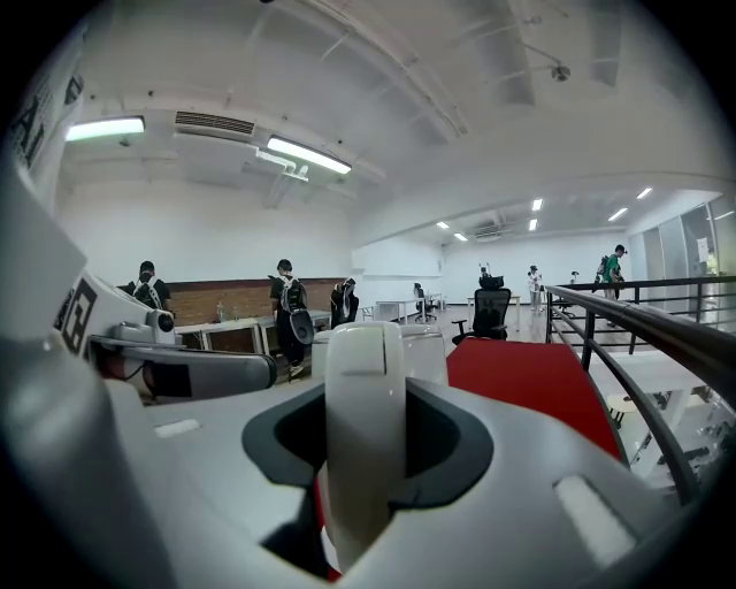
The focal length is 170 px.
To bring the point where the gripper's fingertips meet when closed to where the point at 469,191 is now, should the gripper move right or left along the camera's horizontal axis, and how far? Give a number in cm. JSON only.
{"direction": "right", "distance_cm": 134.4}

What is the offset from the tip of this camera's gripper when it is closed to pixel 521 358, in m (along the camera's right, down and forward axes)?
(0.673, 0.233, 0.486)

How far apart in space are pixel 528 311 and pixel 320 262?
5.547 metres

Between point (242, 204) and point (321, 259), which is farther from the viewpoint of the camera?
point (321, 259)

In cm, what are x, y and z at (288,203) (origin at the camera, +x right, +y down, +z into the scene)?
(-156.0, -171.6, 287.1)

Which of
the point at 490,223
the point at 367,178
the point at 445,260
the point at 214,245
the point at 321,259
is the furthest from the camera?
the point at 445,260

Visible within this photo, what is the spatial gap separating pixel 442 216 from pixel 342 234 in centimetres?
217.8

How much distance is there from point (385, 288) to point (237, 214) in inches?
143.57

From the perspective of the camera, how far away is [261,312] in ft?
8.735

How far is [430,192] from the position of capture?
7.687ft

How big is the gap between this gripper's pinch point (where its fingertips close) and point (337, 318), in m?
2.319

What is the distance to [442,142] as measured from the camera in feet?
6.660

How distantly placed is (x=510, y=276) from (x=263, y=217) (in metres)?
6.563

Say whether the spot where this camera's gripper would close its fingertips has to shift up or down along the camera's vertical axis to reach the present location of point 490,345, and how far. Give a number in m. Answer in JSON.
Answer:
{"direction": "down", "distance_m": 0.218}

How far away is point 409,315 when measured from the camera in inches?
198.18

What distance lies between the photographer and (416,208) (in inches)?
100.68

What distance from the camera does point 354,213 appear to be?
3.583m

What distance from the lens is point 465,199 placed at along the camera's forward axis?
2010 millimetres

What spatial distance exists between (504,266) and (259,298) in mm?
6494

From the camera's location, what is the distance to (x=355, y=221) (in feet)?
11.769

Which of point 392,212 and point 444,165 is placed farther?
point 392,212

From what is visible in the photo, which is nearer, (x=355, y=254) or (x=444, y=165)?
(x=444, y=165)

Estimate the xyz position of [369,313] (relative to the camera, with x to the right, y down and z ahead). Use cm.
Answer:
(-1.9, 46.3, 399.5)

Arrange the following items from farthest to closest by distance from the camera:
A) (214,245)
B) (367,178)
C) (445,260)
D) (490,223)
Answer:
(445,260) > (490,223) > (367,178) > (214,245)

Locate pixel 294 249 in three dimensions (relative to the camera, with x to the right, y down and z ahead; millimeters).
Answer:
(-1404, -830, 3007)

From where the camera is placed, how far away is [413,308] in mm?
5150

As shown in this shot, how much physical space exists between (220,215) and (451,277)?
6024 millimetres
